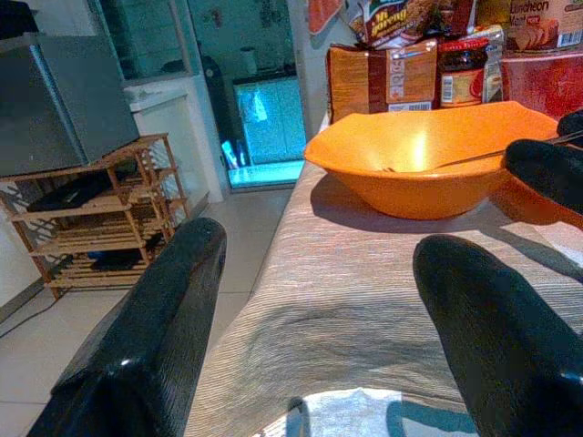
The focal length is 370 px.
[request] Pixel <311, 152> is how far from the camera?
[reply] 30.1 cm.
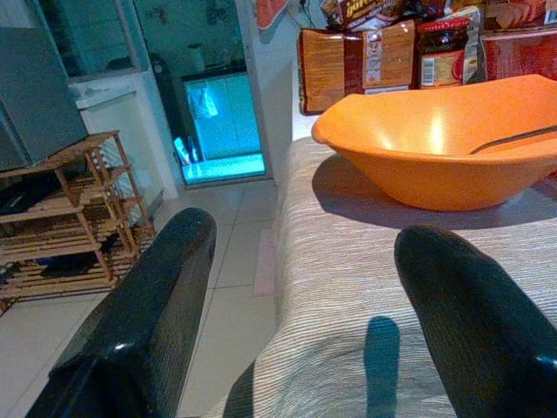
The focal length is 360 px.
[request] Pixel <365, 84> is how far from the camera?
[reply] 54.5 cm.
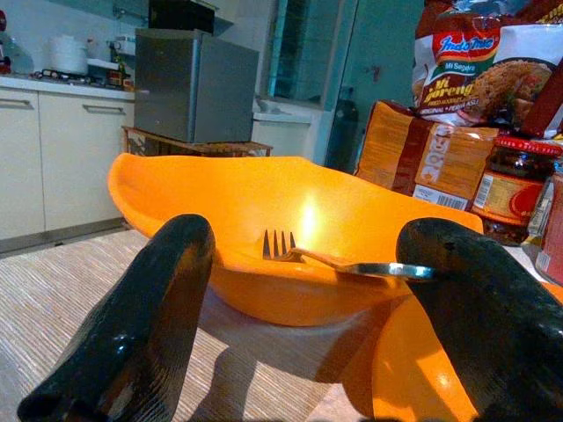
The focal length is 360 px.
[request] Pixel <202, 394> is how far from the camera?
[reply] 13.2 cm.
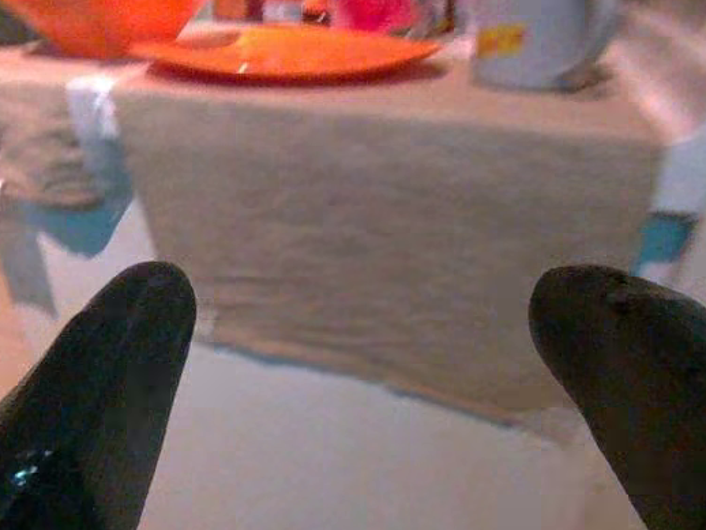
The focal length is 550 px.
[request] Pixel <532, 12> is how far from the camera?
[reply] 34.1 cm.
